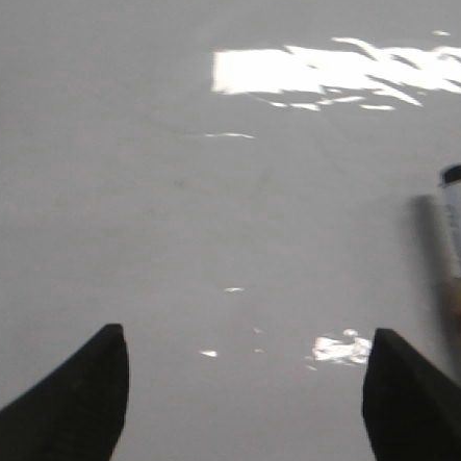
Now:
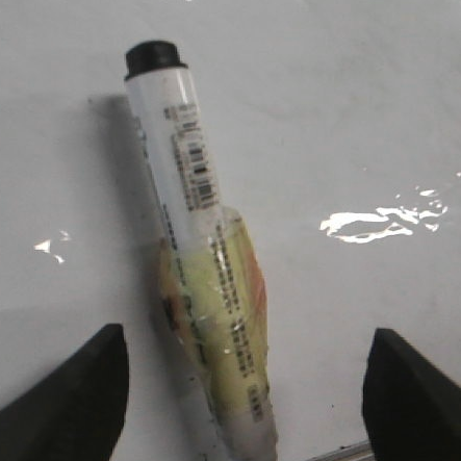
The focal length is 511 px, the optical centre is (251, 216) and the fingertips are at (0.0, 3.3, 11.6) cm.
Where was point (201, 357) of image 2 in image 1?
out of view
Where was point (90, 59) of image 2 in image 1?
[411, 176]
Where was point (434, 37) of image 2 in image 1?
out of view
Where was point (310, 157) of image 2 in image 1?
out of view
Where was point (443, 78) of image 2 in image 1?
out of view
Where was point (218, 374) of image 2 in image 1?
out of view
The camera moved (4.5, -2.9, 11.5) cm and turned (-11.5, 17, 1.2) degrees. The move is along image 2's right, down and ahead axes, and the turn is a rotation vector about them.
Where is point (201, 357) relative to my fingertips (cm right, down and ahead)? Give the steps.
Same point in image 1: out of view, so can't triangulate
Depth by eye ≈ 14.2 cm
Right of the camera = (x - centre x) · depth / focal length = (201 - 251) · 14.2 / 511 = -1.4 cm
Down from the camera = (y - centre y) · depth / focal length = (357 - 216) · 14.2 / 511 = 3.9 cm
Offset = (right, down, depth) - fingertips = (-1.4, 3.9, 14.2) - (0.0, 3.3, 11.6) = (-1.4, 0.6, 2.6) cm
Between the fingers? no
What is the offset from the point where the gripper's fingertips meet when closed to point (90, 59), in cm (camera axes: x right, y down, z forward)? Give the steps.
Same point in image 1: (411, 176)
Lens distortion: small
With the camera's turn undone = (411, 176) rotated by (11.5, -17, -1.2) degrees = (255, 72)
Disparity in x = 255 - 90 = 165 px
Pixels from centre = 255 - 251 = 4 px
Depth = (focal length · move right - pixels from centre · move ahead) / disparity = (511 · 4.5 - 4 · 11.5) / 165 = (2299.5 - 46) / 165 = 2253.5 / 165 = 13.7 cm
Right of the camera = (x - centre x) · depth / focal length = (90 - 251) · 13.7 / 511 = -4.3 cm
Down from the camera = (y - centre y) · depth / focal length = (59 - 216) · 13.7 / 511 = -4.2 cm
Offset = (right, down, depth) - fingertips = (-4.3, -4.2, 13.7) - (0.0, 3.3, 11.6) = (-4.3, -7.5, 2.1) cm
Between the fingers? no
